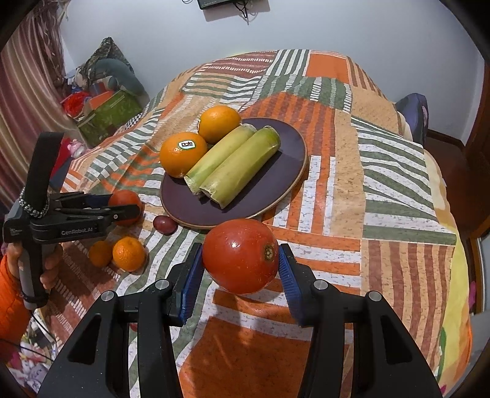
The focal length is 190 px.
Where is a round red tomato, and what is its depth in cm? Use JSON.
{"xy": [240, 250], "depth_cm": 9.7}
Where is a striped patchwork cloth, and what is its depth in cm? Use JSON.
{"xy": [363, 219], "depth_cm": 15.2}
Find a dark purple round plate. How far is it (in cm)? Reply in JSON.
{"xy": [279, 174], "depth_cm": 19.4}
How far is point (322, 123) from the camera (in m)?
0.259
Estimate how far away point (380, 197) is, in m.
0.151
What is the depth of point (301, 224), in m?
0.171
